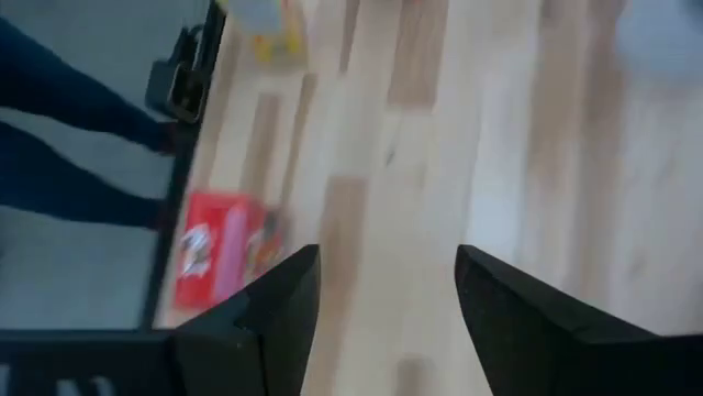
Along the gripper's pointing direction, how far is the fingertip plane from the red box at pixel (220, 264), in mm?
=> 90 millimetres
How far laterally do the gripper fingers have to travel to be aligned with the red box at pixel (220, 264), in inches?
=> left: 3.6 inches
